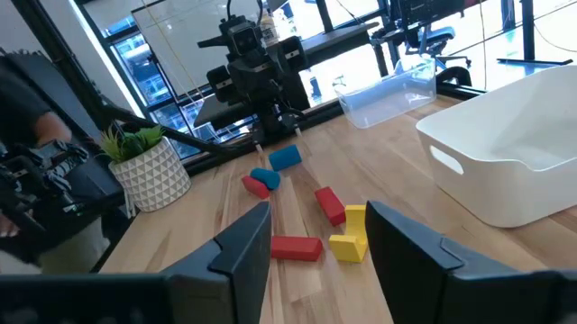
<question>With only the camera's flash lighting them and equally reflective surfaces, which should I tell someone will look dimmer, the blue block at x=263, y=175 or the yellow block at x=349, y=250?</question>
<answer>the blue block</answer>
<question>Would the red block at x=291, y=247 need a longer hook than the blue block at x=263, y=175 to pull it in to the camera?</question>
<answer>no</answer>
